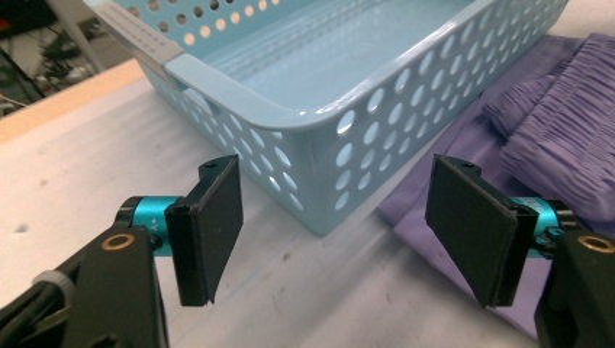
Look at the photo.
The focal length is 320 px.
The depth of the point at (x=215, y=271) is 8.2 cm.
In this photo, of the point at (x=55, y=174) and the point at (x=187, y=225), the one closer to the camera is the point at (x=187, y=225).
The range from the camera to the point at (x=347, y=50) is 26.2 cm.
